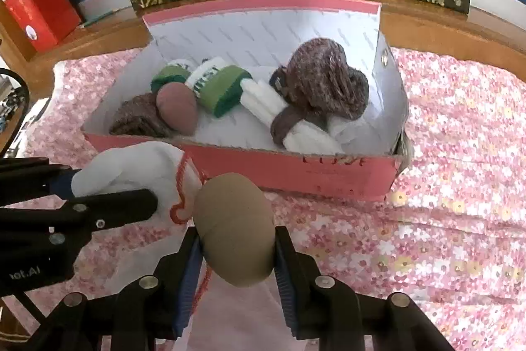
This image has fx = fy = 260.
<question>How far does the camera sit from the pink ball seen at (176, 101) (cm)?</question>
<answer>About 22.7 cm from the camera.</answer>
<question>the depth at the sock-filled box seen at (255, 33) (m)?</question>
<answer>0.256 m, roughly.</answer>
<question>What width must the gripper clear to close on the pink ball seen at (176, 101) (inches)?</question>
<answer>I'd put it at 1.5 in.</answer>
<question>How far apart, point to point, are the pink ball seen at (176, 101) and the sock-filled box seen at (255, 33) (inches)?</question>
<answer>About 4.7 in apart.</answer>
